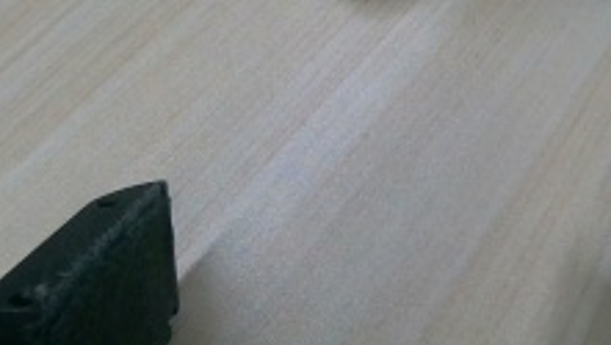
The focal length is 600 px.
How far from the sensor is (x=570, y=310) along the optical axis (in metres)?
0.099

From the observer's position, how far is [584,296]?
0.100 metres

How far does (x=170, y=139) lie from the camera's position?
0.122 m

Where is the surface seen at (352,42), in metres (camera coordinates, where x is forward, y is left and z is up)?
(0.131, -0.010, 0.028)

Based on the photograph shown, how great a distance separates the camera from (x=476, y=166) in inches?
4.48

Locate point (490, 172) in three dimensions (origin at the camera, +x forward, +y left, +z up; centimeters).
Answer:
(11.3, -3.6, 0.0)

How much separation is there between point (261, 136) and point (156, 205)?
0.132ft

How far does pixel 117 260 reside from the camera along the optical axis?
0.074 metres

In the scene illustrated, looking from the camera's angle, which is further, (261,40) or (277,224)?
(261,40)

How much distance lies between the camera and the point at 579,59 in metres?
0.124

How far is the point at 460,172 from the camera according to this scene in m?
0.113

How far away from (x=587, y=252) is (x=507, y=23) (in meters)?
0.055

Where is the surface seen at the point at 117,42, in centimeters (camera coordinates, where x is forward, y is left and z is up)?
(13.5, 4.0, 2.8)

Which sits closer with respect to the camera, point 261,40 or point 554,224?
point 554,224

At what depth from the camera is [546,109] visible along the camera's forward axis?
11.9 cm

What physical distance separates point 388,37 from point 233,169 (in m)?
0.045

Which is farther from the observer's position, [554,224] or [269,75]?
[269,75]

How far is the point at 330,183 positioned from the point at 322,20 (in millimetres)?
41

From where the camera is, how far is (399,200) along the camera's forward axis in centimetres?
11.2

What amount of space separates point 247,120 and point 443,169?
0.040 m

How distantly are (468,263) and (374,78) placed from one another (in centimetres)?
4.4
